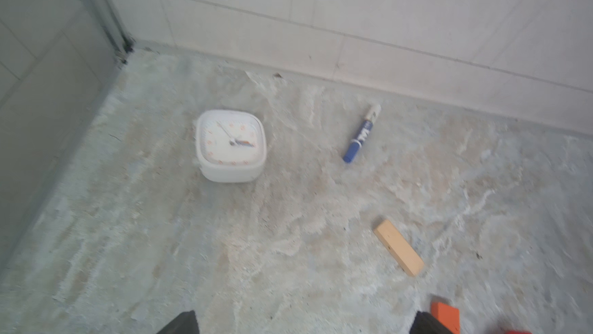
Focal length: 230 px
Tell me which way, left or right, the TCP should go for the white square timer at pixel 230,145.

I'm going with left.

How far ahead of the fingertips is the white square timer at pixel 230,145, measured along the gripper's pointing direction? Give it in millimetres.

Looks like 250 mm.

